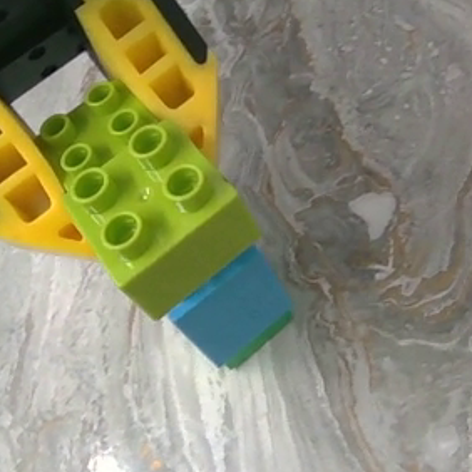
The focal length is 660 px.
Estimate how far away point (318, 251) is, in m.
0.27
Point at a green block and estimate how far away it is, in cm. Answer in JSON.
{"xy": [156, 208], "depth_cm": 14.1}
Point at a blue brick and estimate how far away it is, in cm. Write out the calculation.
Location: (231, 310)
Opposite edges: (194, 346), (279, 278)
Span in the image = √((279 − 194)² + (346 − 278)²) = 109 px
True span ≈ 3.3 cm
Depth = focal length × true span / span in the image = 660 × 3.3 / 109 = 20.0 cm
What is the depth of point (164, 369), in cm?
26.1
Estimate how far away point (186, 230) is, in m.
0.14
